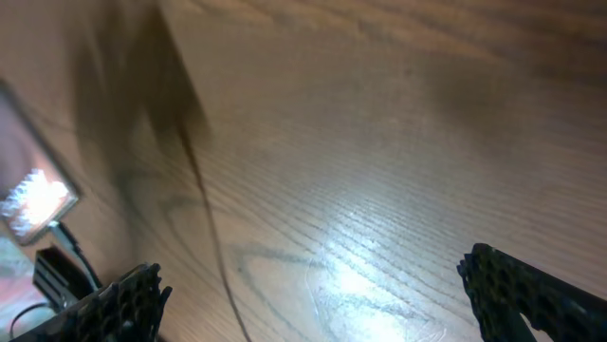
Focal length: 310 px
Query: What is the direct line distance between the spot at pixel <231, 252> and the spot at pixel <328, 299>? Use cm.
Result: Just about 10.8 centimetres.
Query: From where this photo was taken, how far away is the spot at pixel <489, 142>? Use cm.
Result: I'd estimate 19.9 centimetres.
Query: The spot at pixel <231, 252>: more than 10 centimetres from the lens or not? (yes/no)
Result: Yes.
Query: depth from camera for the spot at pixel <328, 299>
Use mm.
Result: About 259 millimetres.
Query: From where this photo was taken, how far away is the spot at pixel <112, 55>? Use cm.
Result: It's 38.5 centimetres away.
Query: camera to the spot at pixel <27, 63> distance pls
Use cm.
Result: It's 49.0 centimetres away.
